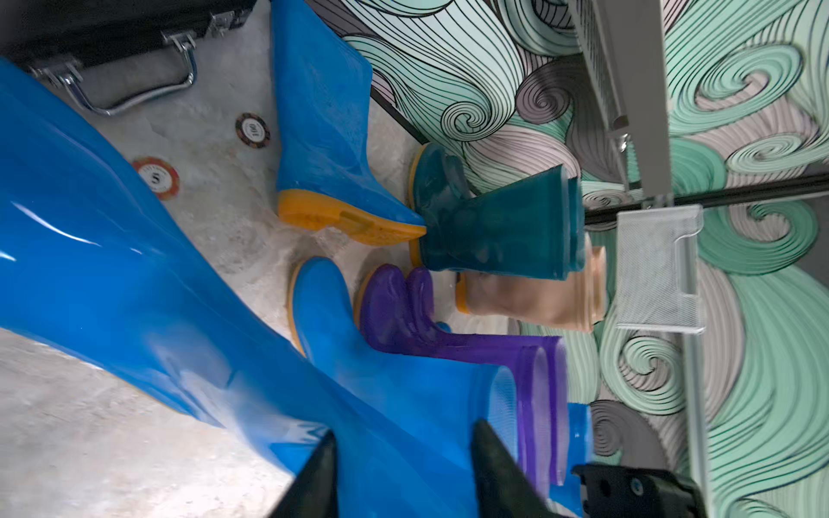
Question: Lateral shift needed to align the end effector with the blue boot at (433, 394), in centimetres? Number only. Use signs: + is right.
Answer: 2.1

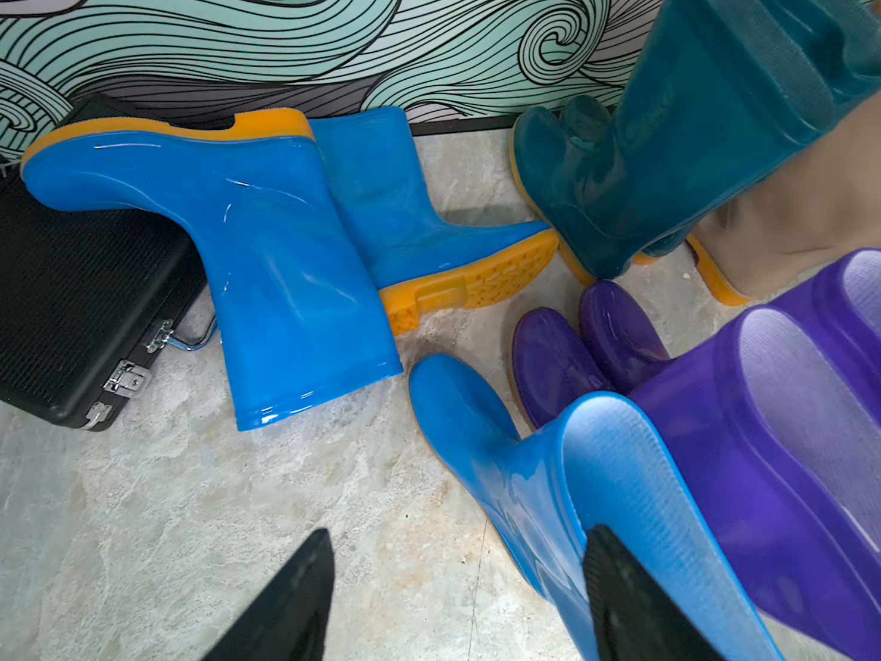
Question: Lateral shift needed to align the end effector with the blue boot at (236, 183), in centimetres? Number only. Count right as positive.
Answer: -21.3

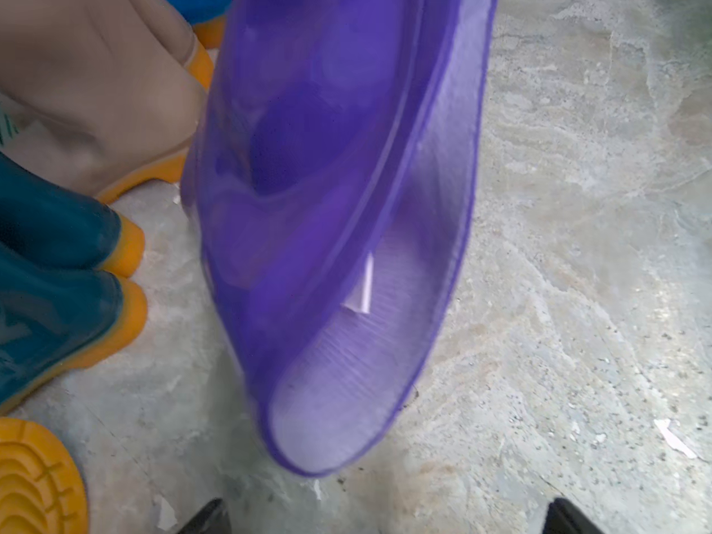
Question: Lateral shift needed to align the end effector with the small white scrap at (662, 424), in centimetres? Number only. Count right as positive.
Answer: 14.6

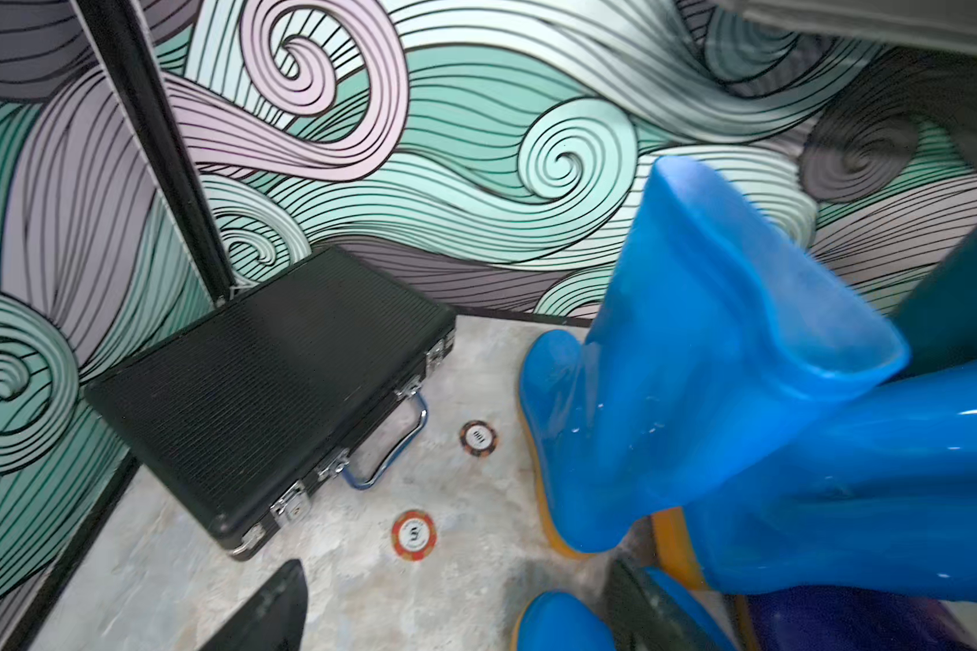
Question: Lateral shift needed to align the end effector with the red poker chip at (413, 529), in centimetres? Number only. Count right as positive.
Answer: -4.0

